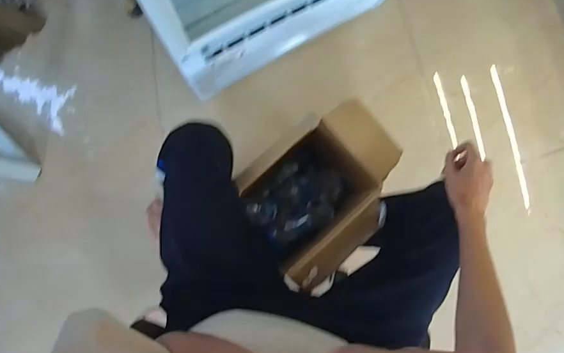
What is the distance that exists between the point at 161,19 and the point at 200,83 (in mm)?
281

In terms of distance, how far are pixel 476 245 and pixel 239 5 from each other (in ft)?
2.046

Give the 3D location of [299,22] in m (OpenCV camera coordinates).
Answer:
(0.034, -0.340, 0.822)

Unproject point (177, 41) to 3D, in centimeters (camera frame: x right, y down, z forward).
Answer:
(-19.2, -23.5, 65.5)

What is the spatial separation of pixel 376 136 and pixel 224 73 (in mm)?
371

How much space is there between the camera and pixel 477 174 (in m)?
0.564

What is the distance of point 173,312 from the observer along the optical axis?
57.1 cm

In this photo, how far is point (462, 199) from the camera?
21.91 inches

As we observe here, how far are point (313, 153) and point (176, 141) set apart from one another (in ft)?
1.255

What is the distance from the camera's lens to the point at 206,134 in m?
0.720

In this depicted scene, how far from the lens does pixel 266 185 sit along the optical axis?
36.37 inches

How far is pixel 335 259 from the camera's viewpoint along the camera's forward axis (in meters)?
0.719

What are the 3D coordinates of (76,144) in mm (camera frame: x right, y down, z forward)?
(-571, -73, 979)

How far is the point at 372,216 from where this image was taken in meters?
0.732

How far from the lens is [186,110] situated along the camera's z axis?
1.133 meters

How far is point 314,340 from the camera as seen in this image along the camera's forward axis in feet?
1.575
